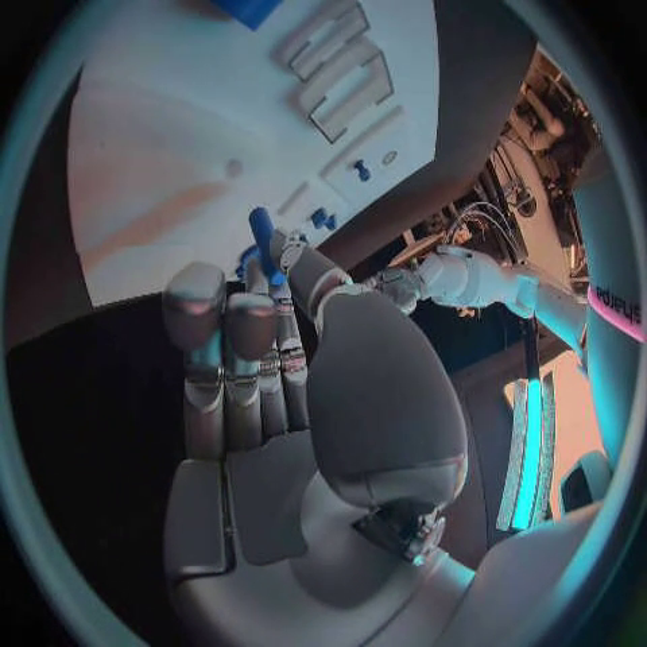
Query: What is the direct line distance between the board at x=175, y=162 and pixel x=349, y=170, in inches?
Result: Straight line: 7.1 in.
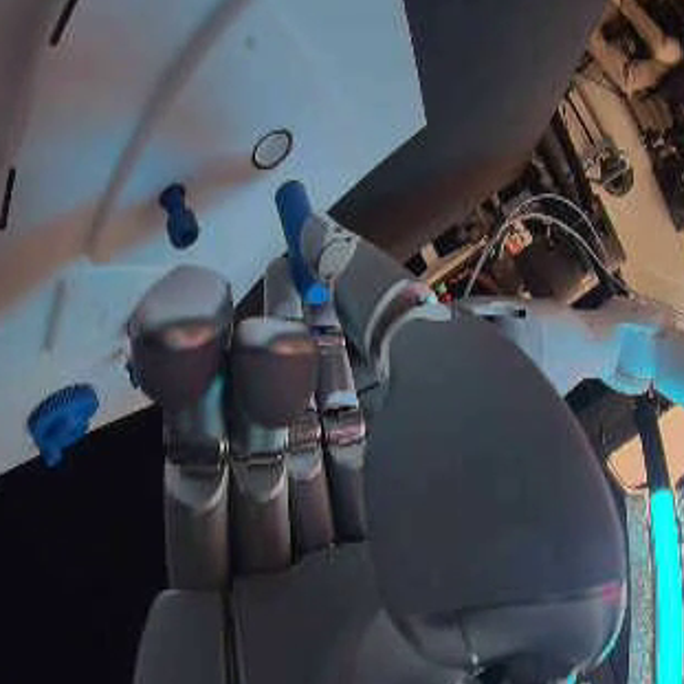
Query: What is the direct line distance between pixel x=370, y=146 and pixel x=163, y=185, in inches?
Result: Straight line: 5.1 in.
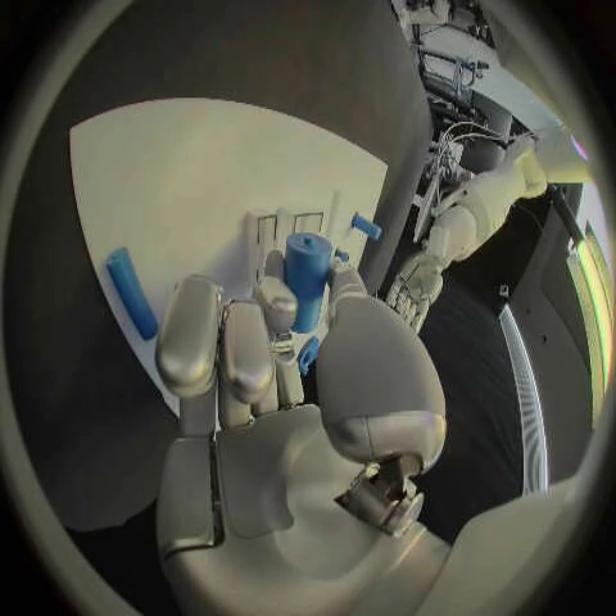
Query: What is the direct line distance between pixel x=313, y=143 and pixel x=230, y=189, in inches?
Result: Straight line: 3.4 in.
